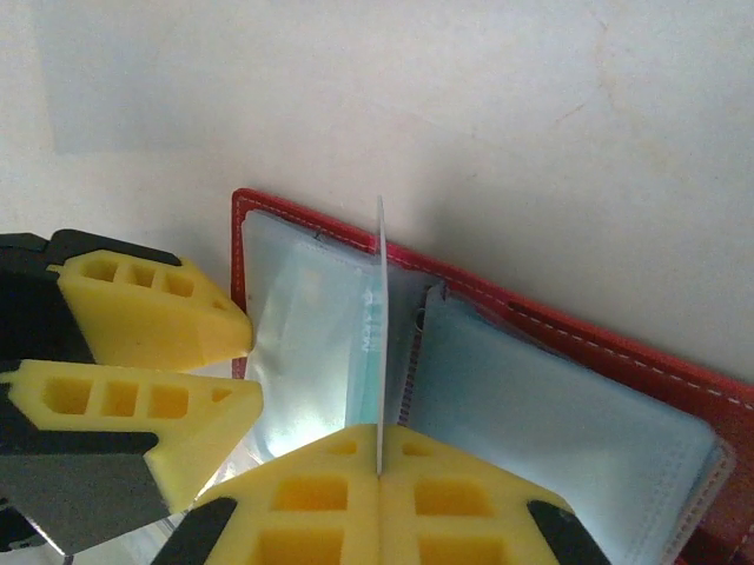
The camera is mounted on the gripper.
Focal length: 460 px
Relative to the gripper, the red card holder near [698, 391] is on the right.
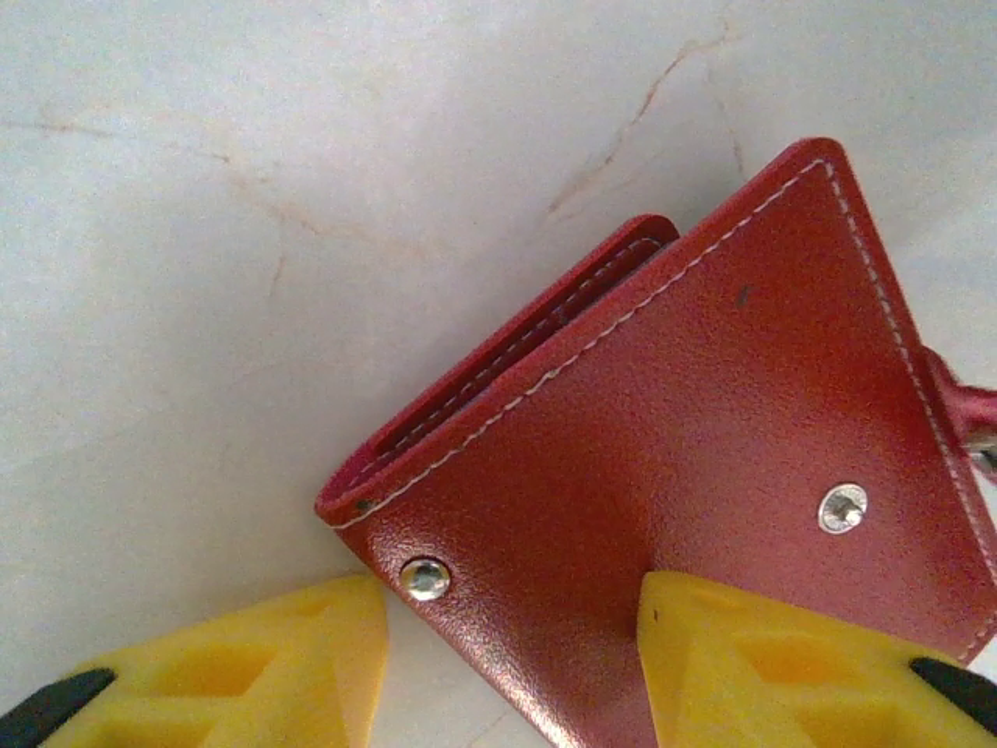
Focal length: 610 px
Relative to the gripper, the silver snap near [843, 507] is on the right.
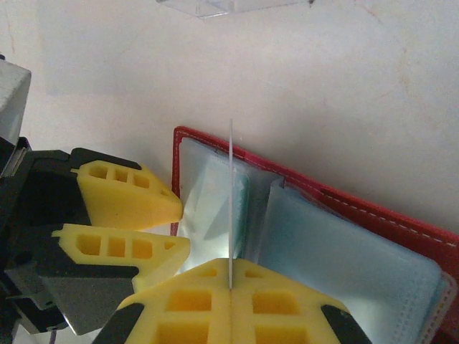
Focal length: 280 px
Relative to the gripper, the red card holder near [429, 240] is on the right.
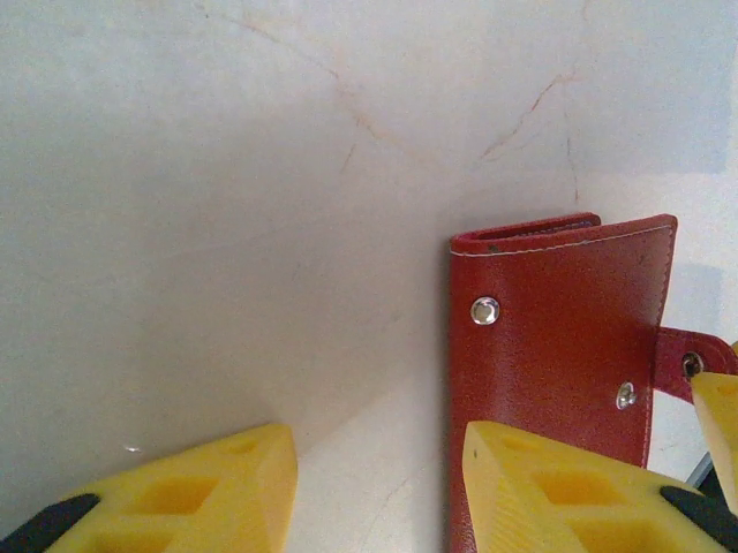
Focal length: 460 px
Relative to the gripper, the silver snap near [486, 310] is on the right.
